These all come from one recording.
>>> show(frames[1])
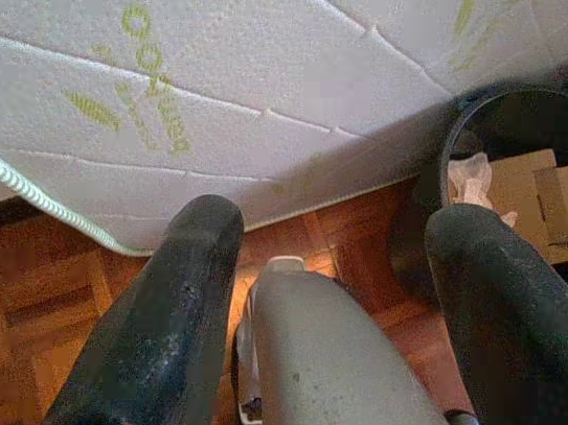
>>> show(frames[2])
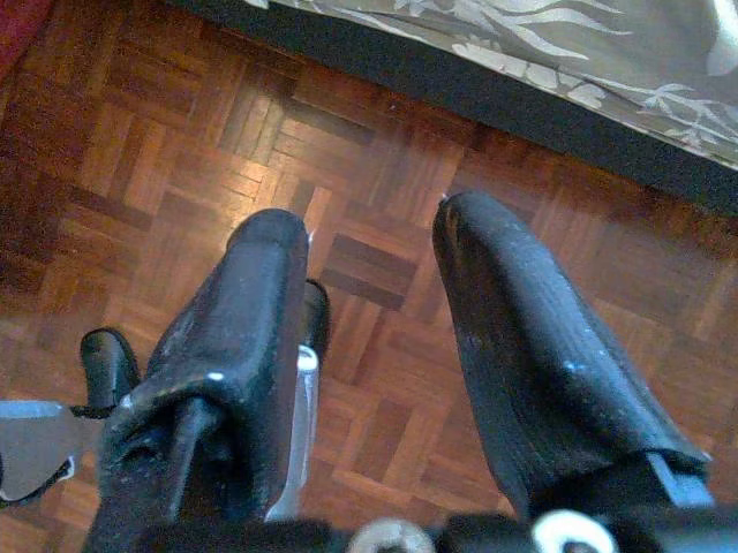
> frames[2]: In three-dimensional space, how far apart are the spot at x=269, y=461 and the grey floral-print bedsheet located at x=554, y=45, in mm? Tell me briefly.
Roughly 399mm.
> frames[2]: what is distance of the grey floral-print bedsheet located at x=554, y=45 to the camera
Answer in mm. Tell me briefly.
It's 364mm away.
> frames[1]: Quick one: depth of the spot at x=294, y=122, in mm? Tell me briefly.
Roughly 364mm from the viewpoint.
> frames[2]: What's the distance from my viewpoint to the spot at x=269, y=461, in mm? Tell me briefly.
The spot at x=269, y=461 sits about 66mm away.
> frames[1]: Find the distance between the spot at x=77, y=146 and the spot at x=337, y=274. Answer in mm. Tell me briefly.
It's about 446mm.
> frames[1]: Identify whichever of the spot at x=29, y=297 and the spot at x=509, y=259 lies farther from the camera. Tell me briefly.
Farther: the spot at x=29, y=297
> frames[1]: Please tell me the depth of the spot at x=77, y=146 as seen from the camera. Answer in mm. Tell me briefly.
Its depth is about 296mm.
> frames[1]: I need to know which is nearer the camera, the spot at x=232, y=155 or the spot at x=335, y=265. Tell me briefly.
The spot at x=232, y=155, by the look of it.
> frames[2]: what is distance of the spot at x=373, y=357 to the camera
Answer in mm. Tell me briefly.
The camera is 682mm from the spot at x=373, y=357.
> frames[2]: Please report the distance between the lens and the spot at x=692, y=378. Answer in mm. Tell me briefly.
That's 686mm.
